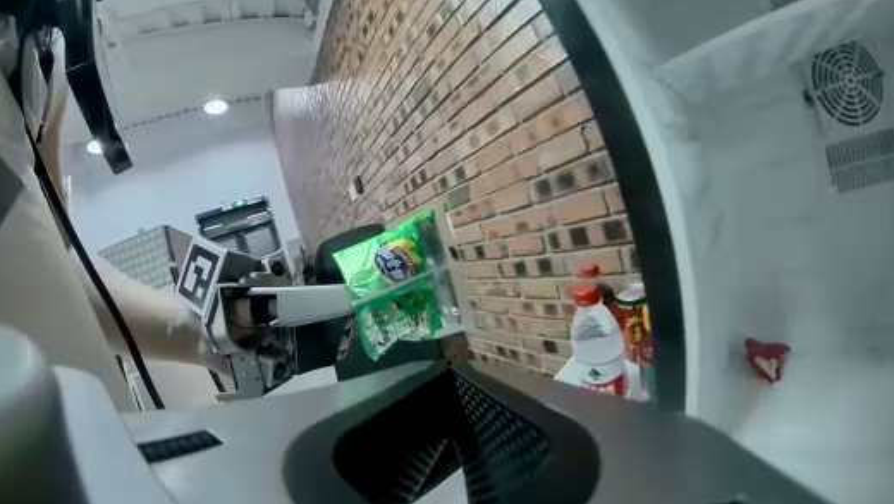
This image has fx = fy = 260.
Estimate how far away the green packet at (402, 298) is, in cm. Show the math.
True size ≈ 8.1 cm
Edges: (383, 235), (415, 339)
Size in the image = √((415 - 383)² + (339 - 235)²) = 109 px
Depth = focal length · true size / size in the image = 260 · 8.1 / 109 = 19.3 cm
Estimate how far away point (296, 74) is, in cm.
167.0
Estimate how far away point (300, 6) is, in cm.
140.0
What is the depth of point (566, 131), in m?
0.464
